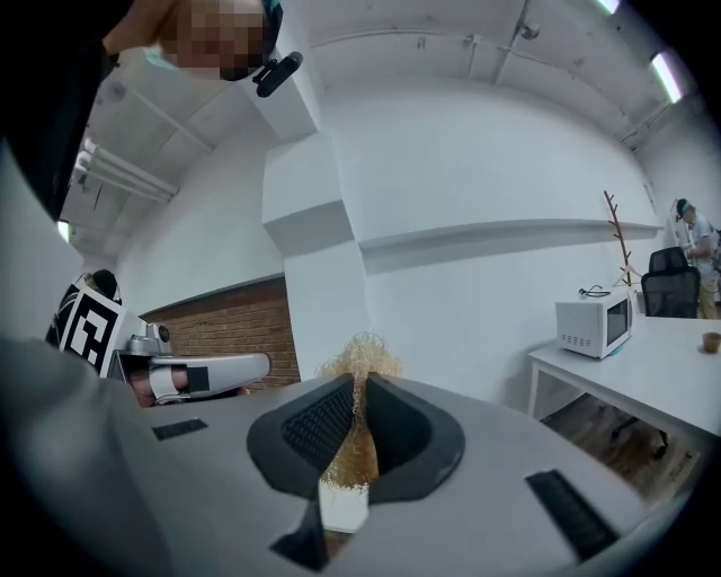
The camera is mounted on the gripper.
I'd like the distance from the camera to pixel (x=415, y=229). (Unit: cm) 73.9
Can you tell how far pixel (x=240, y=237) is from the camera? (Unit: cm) 92.6
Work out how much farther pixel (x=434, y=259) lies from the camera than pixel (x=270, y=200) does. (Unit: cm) 15.4
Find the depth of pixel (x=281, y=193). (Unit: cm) 68.7
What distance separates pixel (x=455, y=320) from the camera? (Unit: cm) 80.8
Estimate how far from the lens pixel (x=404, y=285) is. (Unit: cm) 86.1
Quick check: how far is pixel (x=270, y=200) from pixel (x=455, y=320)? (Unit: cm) 108.2
